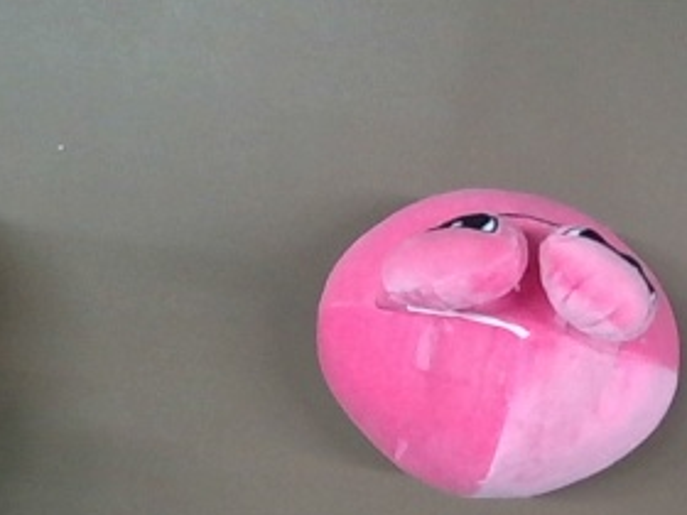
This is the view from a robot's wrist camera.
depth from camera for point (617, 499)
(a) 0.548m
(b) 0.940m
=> (a)
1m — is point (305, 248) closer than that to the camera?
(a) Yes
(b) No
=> (a)
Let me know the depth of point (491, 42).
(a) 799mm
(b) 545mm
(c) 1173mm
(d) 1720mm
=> (b)
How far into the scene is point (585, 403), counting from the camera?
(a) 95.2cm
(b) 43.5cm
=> (b)
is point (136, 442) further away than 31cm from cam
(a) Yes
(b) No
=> (a)
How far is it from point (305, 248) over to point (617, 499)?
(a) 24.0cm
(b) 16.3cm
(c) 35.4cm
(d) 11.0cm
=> (a)
